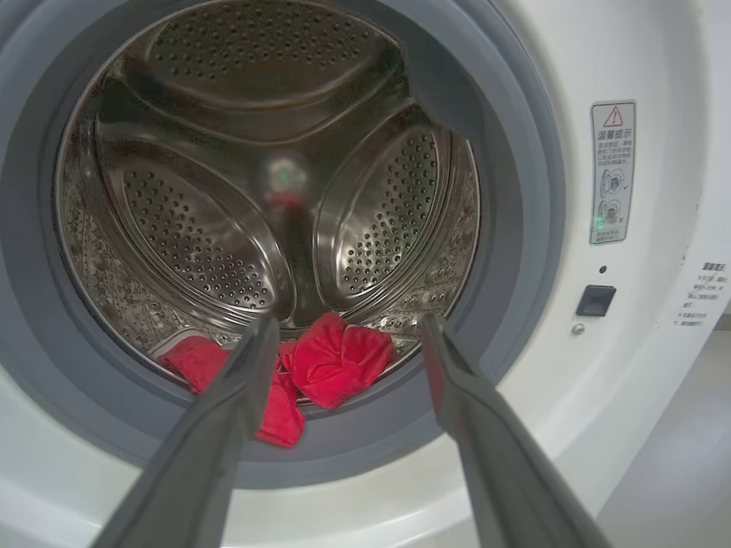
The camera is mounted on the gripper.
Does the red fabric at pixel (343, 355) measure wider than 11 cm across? No.
